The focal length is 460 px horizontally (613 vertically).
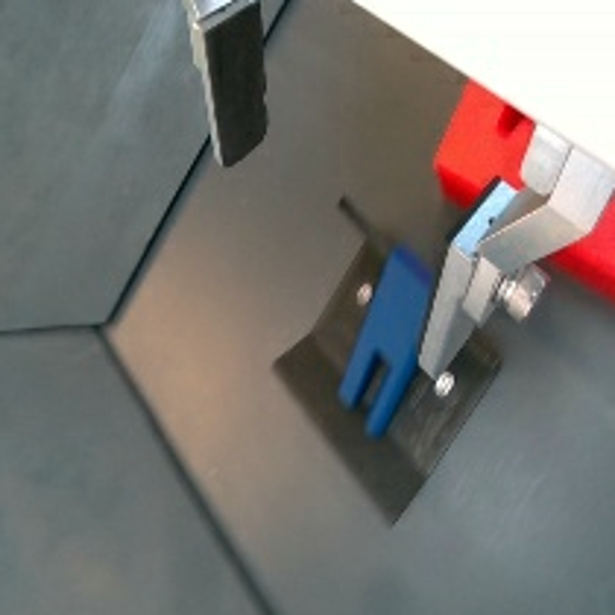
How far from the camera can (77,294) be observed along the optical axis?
1.429 ft

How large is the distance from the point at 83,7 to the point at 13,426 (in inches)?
10.76

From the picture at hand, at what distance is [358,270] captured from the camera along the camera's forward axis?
13.78 inches

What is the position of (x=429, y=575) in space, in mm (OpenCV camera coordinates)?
(85, 141, 315)

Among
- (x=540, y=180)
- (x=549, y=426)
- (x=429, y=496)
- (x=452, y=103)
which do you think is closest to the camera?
(x=540, y=180)

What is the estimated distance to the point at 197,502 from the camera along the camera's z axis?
0.393 metres

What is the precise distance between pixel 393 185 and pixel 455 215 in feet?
0.165

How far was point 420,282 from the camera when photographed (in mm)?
262

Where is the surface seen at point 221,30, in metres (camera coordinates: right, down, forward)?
(-0.026, -0.063, 0.139)

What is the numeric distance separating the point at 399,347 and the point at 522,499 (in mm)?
115

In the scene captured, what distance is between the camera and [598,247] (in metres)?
0.252

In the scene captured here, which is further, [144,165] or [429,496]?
[144,165]

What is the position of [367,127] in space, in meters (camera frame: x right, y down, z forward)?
(0.048, -0.108, 0.367)

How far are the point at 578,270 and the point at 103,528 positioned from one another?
0.374m

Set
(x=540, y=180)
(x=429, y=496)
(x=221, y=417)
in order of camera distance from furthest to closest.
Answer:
(x=221, y=417) > (x=429, y=496) > (x=540, y=180)

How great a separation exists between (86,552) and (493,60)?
0.388 metres

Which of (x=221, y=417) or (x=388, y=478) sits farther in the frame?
(x=221, y=417)

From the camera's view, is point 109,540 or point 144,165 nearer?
point 109,540

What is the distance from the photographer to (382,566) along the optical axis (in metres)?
0.328

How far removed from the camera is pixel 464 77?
34.1cm

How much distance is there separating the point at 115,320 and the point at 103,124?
0.459 feet

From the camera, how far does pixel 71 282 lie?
43.1 centimetres

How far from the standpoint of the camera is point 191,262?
0.422 meters
